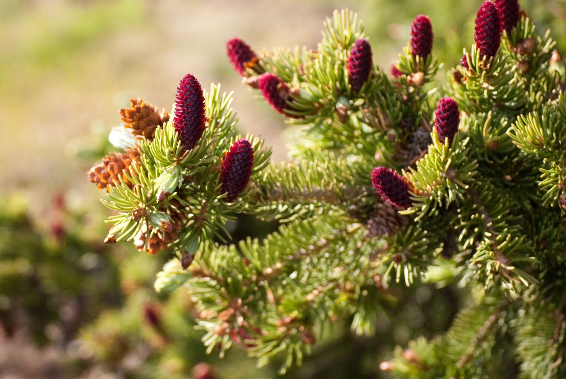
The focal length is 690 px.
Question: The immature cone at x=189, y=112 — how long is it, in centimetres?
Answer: 3.5 cm

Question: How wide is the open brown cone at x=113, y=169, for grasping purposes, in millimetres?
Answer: 20 mm

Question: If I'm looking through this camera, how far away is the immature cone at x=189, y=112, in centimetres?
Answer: 31.6 cm

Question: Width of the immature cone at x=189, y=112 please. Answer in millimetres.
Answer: 13 mm

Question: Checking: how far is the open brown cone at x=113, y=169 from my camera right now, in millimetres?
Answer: 344 mm

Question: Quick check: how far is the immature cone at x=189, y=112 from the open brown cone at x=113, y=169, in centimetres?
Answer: 5.6 cm

